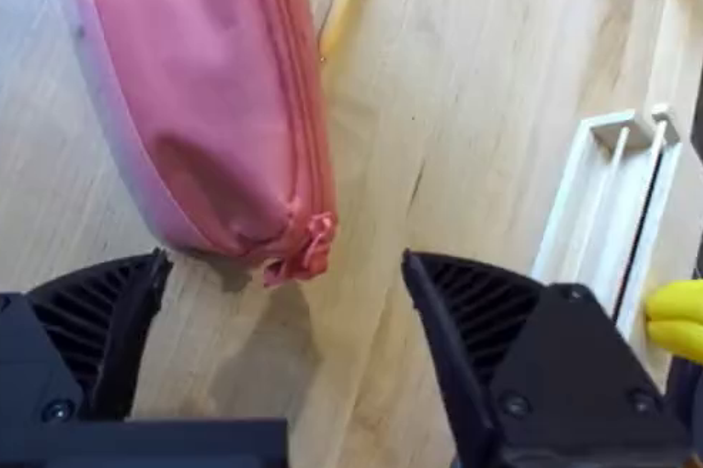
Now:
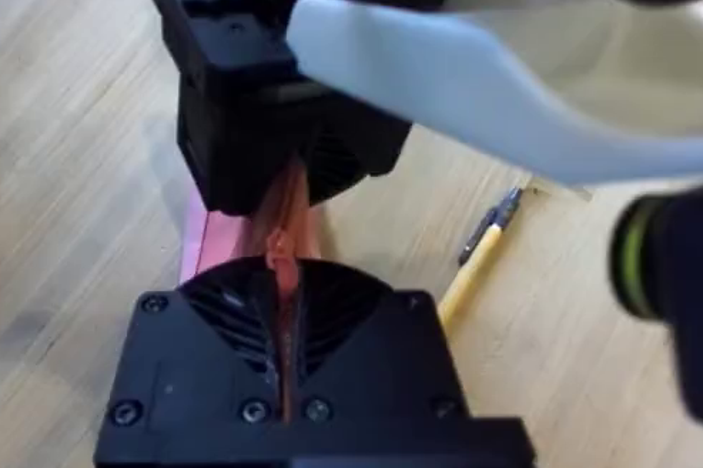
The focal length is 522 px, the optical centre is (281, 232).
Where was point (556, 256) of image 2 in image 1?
out of view
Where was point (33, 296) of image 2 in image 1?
out of view
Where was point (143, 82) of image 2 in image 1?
out of view
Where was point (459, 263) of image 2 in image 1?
out of view
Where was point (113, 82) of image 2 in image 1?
out of view
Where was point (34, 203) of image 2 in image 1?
out of view
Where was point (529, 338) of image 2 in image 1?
[424, 19]
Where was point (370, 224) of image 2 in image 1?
out of view
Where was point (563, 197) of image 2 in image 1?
out of view
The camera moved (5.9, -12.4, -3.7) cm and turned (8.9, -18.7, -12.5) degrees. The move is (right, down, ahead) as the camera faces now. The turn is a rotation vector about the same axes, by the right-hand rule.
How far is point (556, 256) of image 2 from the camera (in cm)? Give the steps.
Same point in image 1: out of view, so can't triangulate
Estimated depth ≈ 35.2 cm
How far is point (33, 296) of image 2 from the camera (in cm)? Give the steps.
Same point in image 1: out of view, so can't triangulate
Estimated depth ≈ 28.6 cm
